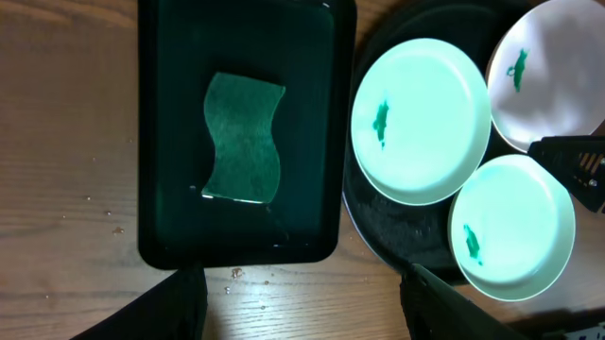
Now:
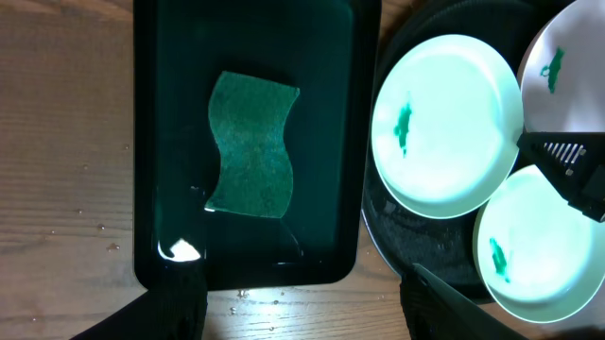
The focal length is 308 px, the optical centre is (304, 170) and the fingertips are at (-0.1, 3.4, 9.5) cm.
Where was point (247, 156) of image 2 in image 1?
[239, 147]
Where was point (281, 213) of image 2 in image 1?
[269, 199]
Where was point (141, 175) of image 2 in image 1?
[144, 164]
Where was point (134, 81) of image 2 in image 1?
[137, 81]
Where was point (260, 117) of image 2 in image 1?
[250, 112]
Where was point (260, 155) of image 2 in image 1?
[250, 146]
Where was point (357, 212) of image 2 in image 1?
[339, 198]
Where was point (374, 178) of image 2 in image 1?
[355, 168]
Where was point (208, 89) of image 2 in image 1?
[203, 88]
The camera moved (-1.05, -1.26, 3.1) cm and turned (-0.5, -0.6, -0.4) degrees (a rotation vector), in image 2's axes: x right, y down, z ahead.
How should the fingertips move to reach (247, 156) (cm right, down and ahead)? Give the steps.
In image 1: (239, 147)
Lens distortion: small
Corrected for the turn = (239, 147) rotated by (0.5, 0.6, 0.4) degrees = (242, 144)
Disparity in y = 144 - 156 = -12 px
Pixels from centre = 144 - 170 = -26 px
Depth = (focal length * move down - pixels from centre * move ahead) / disparity = (308 * (-1.26) - (-26) * 3.1) / (-12) = (-388.08 - (-80.6)) / (-12) = -307.48 / (-12) = 25.6 cm
Right of the camera = (x - centre x) * depth / focal length = (247 - 304) * 25.6 / 308 = -4.7 cm
Down from the camera = (y - centre y) * depth / focal length = (156 - 170) * 25.6 / 308 = -1.2 cm
From the fingertips = (right, down, depth) - fingertips = (-4.7, -1.2, 25.6) - (-0.1, 3.4, 9.5) = (-4.6, -4.6, 16.1) cm
If I closed now, would that point be between the fingertips? no
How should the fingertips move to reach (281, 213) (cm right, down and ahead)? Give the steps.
In image 1: (269, 199)
Lens distortion: small
Corrected for the turn = (269, 199) rotated by (0.5, 0.6, 0.4) degrees = (272, 196)
Disparity in y = 196 - 213 = -17 px
Pixels from centre = 196 - 170 = 26 px
Depth = (focal length * move down - pixels from centre * move ahead) / disparity = (308 * (-1.26) - 26 * 3.1) / (-17) = (-388.08 - 80.6) / (-17) = -468.68 / (-17) = 27.6 cm
Right of the camera = (x - centre x) * depth / focal length = (281 - 304) * 27.6 / 308 = -2.1 cm
Down from the camera = (y - centre y) * depth / focal length = (213 - 170) * 27.6 / 308 = 3.9 cm
From the fingertips = (right, down, depth) - fingertips = (-2.1, 3.9, 27.6) - (-0.1, 3.4, 9.5) = (-2.0, 0.5, 18.1) cm
If I closed now, would that point be between the fingertips? no
